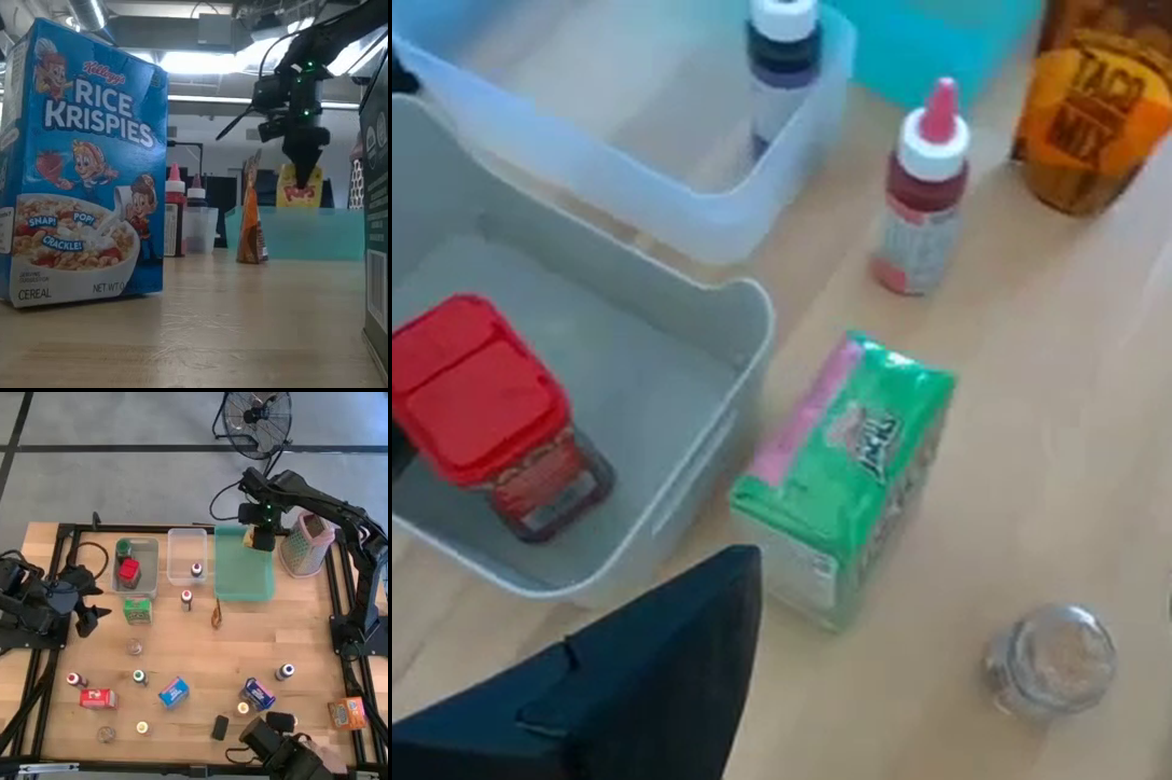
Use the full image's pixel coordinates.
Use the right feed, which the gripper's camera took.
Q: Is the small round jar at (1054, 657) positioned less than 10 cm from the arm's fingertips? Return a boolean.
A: False
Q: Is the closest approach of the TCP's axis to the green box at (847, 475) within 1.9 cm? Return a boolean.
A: False
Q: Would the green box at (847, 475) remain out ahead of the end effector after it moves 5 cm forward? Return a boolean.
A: True
